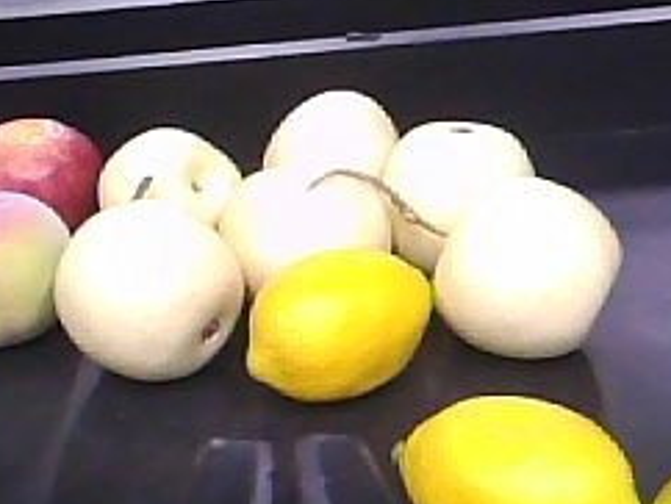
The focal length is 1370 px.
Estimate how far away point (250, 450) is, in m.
0.11
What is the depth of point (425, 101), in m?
0.84
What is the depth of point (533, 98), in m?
0.84
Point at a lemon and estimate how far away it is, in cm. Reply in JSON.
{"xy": [339, 319], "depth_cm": 58.8}
